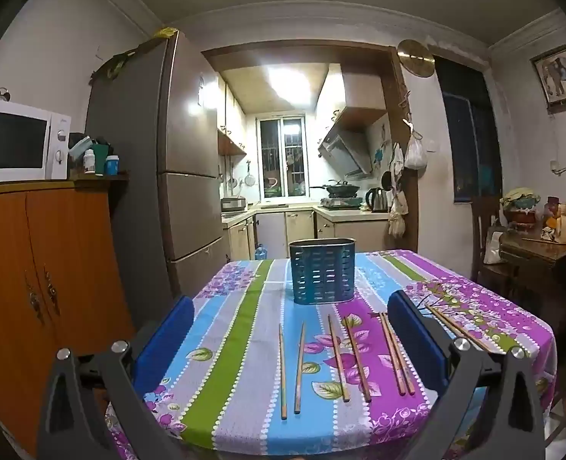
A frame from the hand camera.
Please estimate how far the surface at column 203, row 227 lies from the surface at column 124, row 207. A rough figure will do.
Answer: approximately 0.4 meters
In terms of depth, which comes first from the camera: the surface at column 289, row 35 or the surface at column 370, row 292?
Answer: the surface at column 370, row 292
Estimate the camera's range to the surface at column 203, row 227. A rough figure will do.
Answer: approximately 1.1 meters
Farther one, the surface at column 302, row 224 or the surface at column 124, row 207?
Answer: the surface at column 302, row 224
